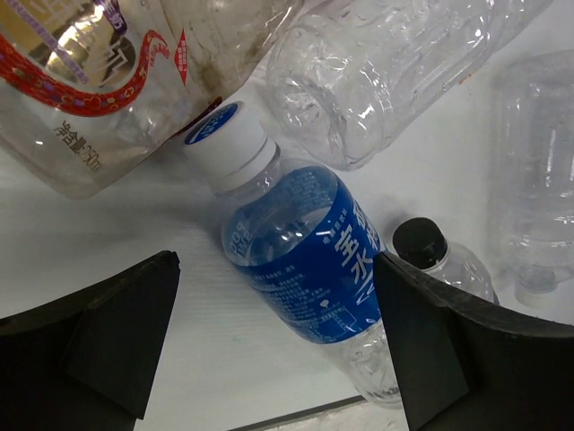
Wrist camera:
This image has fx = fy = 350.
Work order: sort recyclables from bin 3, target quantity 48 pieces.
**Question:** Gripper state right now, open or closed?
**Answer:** Open, jaws apart

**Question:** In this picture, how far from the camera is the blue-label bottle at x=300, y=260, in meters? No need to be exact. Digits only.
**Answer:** 0.14

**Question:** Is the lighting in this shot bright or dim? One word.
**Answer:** Dim

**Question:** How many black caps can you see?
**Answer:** There is one black cap.

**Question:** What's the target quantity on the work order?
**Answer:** The target quantity is 48 pieces.

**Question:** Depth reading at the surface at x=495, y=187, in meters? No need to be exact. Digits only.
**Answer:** 0.29

